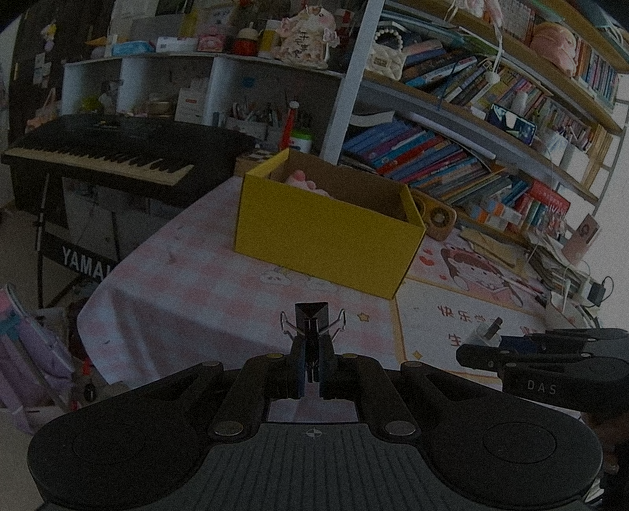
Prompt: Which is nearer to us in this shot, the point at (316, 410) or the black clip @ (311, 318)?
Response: black clip @ (311, 318)

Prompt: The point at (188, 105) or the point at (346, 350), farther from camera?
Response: point at (188, 105)

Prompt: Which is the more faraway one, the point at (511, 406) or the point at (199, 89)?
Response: point at (199, 89)

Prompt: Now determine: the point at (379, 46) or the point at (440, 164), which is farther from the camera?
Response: point at (440, 164)

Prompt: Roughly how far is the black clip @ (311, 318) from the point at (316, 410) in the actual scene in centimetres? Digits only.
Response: 24.0

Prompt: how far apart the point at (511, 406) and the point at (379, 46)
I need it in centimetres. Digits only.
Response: 82.5

